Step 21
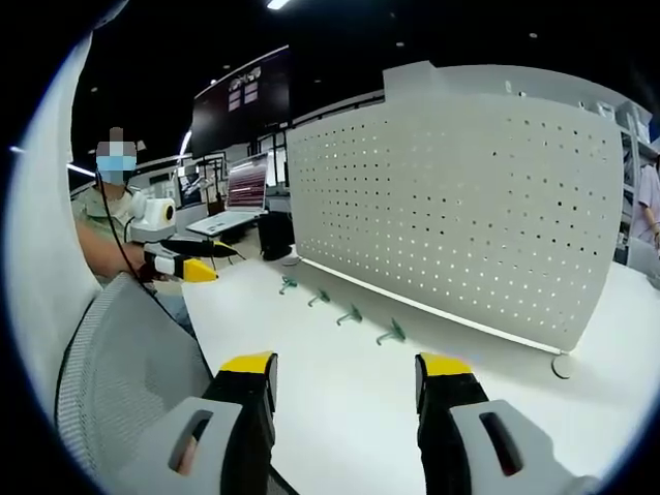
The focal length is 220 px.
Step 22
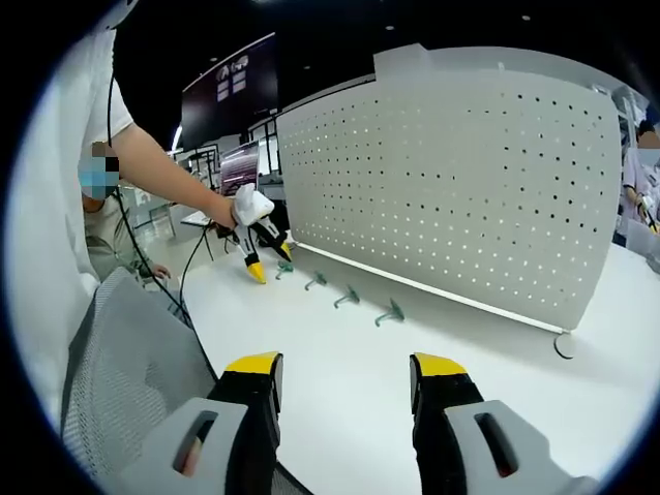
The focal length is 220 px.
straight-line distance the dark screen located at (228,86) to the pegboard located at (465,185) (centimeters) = 87.6
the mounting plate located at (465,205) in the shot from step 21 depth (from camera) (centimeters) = 27.1
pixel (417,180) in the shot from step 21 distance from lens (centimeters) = 31.7
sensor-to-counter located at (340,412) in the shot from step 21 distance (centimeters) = 19.9
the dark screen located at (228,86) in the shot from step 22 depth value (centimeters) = 61.0
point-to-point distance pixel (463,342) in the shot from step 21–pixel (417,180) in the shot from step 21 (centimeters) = 27.1
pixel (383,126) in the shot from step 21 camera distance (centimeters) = 32.9
